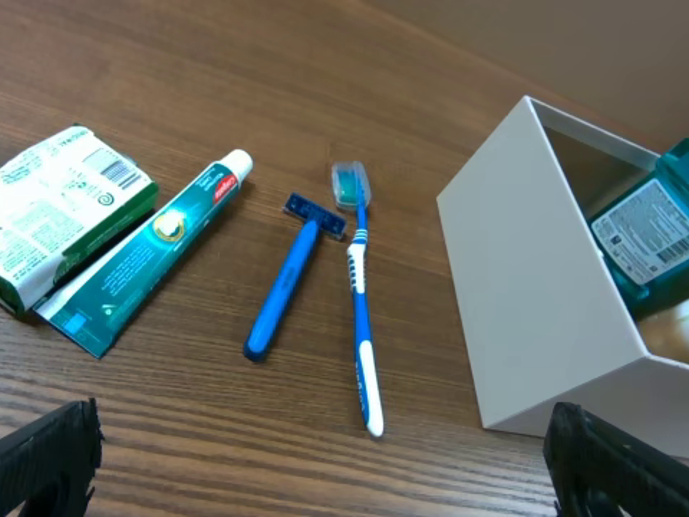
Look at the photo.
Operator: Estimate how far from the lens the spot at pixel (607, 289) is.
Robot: 21.6 centimeters or so.
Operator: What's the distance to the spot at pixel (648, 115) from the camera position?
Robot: Its depth is about 68.2 centimeters.
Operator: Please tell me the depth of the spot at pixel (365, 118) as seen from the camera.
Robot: 40.1 centimeters from the camera.
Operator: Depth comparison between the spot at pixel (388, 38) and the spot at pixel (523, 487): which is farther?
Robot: The spot at pixel (388, 38) is the more distant one.
